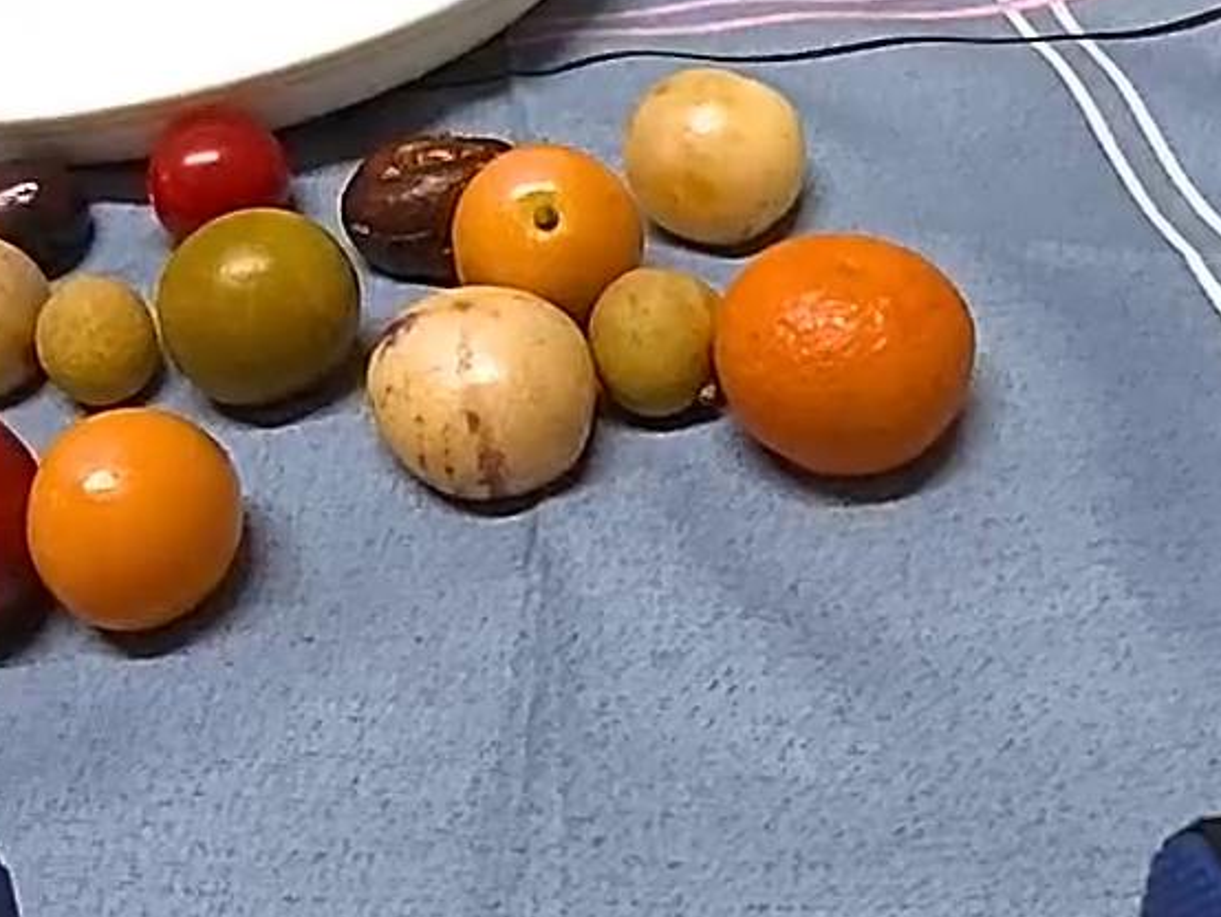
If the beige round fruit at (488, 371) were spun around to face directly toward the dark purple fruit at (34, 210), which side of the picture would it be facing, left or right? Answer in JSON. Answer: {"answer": "left"}
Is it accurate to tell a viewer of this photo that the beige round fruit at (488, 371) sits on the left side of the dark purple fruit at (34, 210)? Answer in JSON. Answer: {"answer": "no"}
